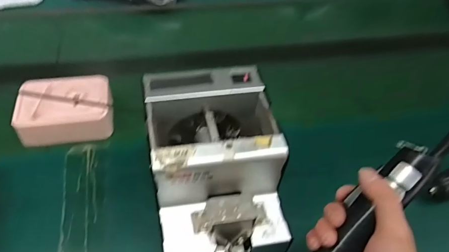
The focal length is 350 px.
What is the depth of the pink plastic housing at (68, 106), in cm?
52.3
